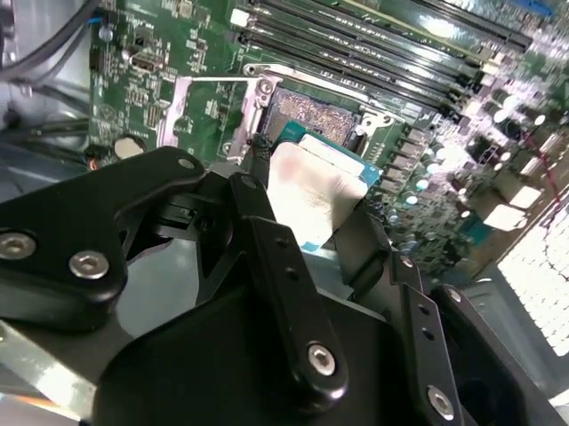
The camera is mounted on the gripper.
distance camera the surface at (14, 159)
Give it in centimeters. Maybe 26.0 centimeters.
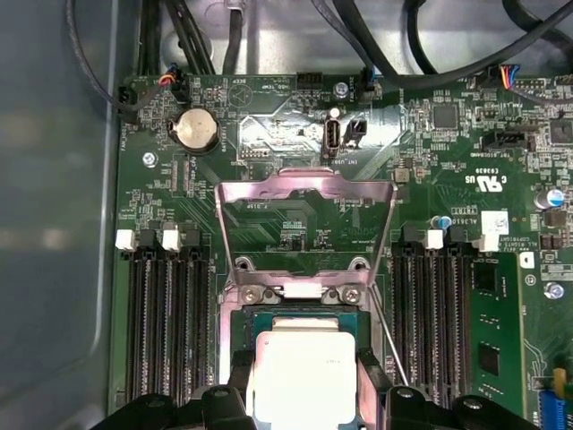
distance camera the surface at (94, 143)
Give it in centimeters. Maybe 15.9 centimeters.
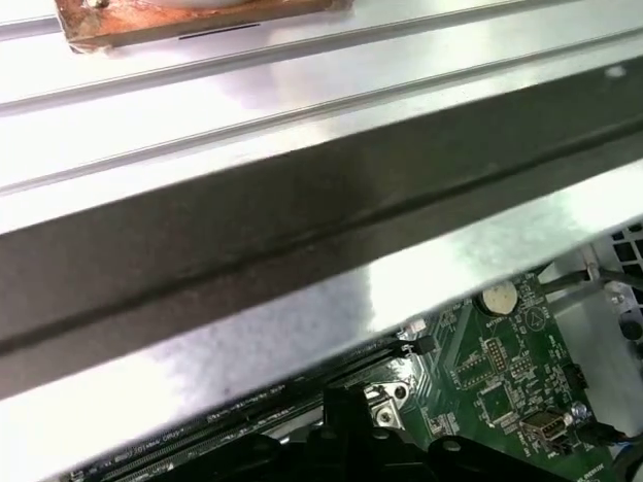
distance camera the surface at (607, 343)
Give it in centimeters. Maybe 23.6 centimeters.
